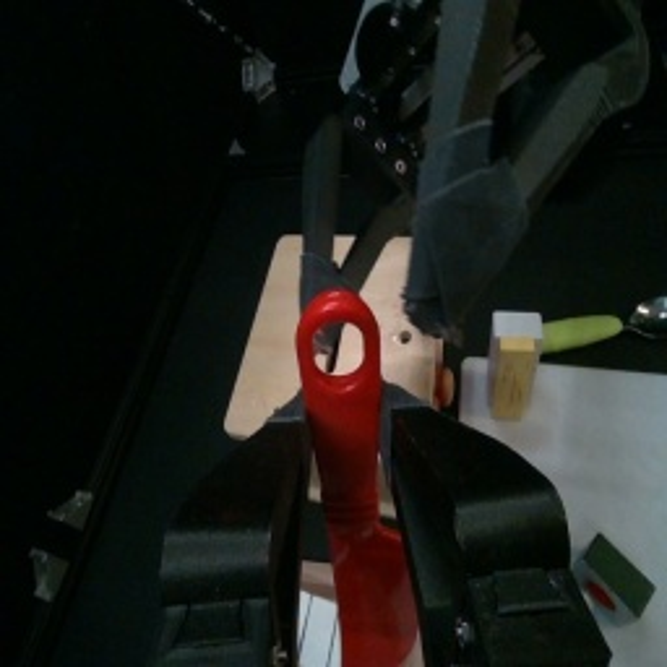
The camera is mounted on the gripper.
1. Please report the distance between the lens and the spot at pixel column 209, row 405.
approx. 0.429 meters
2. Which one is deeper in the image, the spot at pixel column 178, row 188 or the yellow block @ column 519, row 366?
the spot at pixel column 178, row 188
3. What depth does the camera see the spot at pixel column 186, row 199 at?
approx. 0.524 meters
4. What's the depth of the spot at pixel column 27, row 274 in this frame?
approx. 0.344 meters
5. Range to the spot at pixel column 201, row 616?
approx. 0.069 meters
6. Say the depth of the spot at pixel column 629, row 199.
approx. 0.420 meters
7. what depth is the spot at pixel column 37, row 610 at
approx. 0.358 meters
